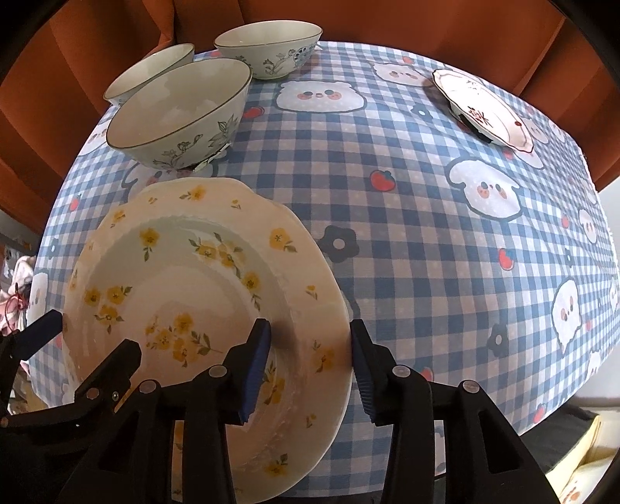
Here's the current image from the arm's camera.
greater camera distance (the surface at x=152, y=240, the surface at x=300, y=214) - The surface at x=300, y=214.
farther one between the surface at x=224, y=392 and the surface at x=263, y=241 - The surface at x=263, y=241.
the surface at x=152, y=240 → the surface at x=263, y=241 length - 79mm.
